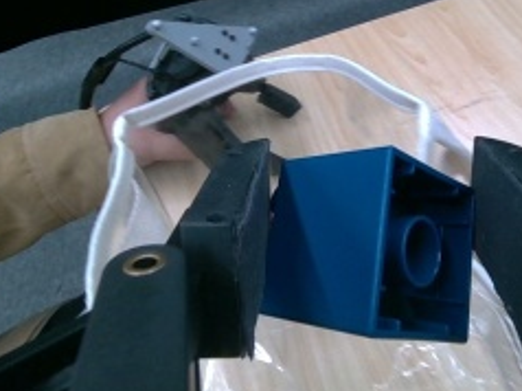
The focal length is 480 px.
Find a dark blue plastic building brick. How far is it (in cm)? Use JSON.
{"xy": [371, 231], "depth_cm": 8.6}
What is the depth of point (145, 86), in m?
0.380
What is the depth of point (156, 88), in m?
0.368
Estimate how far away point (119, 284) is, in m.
0.063
